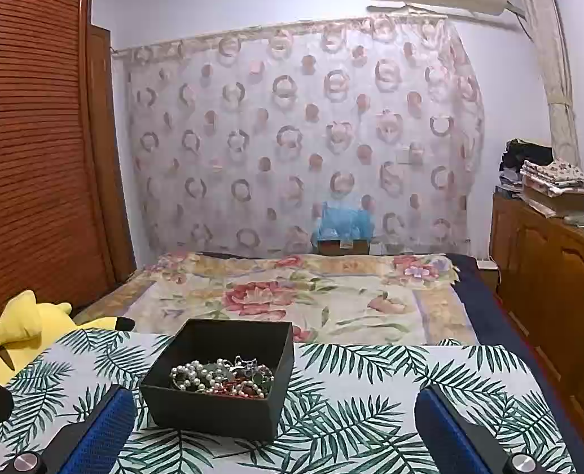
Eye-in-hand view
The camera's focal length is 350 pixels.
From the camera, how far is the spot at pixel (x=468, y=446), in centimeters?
7.0 cm
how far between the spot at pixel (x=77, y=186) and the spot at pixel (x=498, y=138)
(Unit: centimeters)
230.0 cm
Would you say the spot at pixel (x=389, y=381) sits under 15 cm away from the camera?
No
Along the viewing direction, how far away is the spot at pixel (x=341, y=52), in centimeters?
191.2 cm
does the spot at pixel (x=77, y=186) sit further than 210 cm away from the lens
No
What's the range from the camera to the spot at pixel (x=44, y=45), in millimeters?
915 mm
